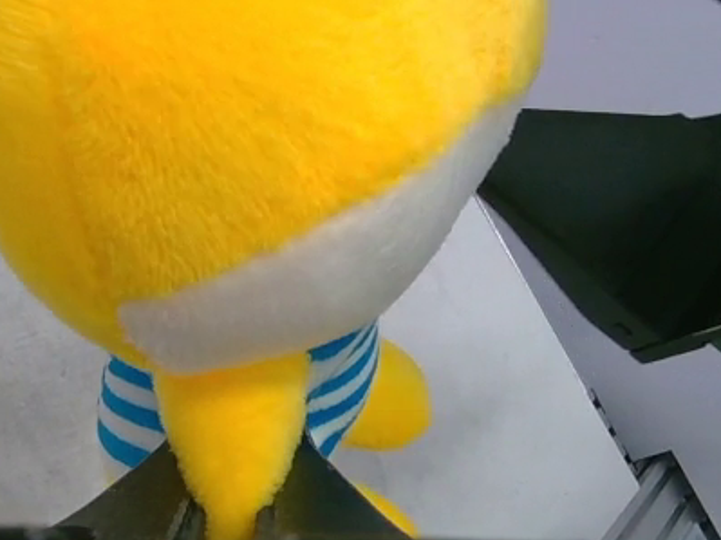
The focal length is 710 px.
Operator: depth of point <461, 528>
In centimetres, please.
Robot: Approximately 46.9 centimetres.
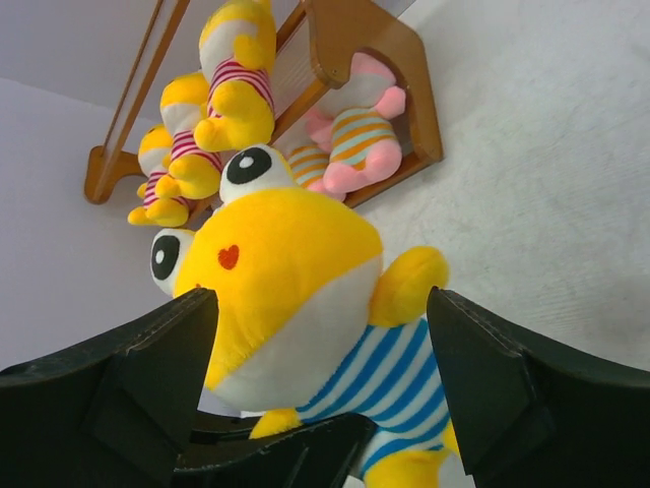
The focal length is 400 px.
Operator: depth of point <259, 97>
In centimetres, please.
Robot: Approximately 41.2 centimetres.
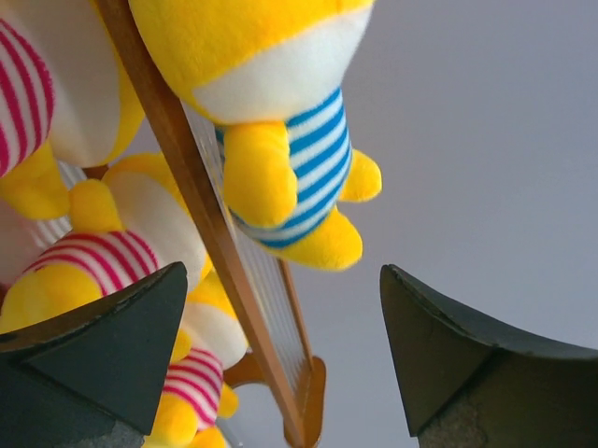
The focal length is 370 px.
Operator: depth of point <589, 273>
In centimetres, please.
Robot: Approximately 46.6 centimetres.
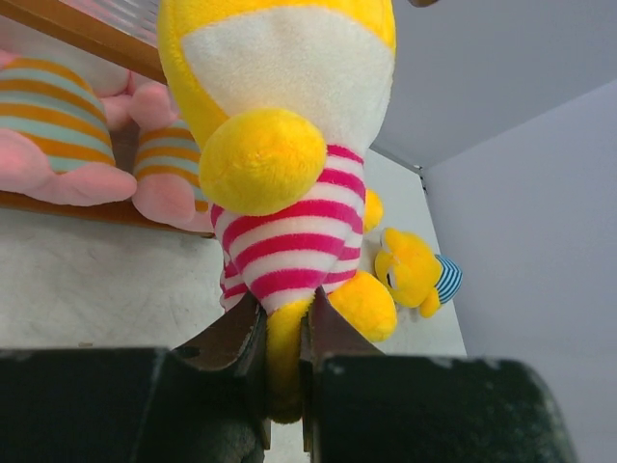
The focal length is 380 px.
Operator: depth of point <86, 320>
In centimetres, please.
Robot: Approximately 29.6 centimetres.
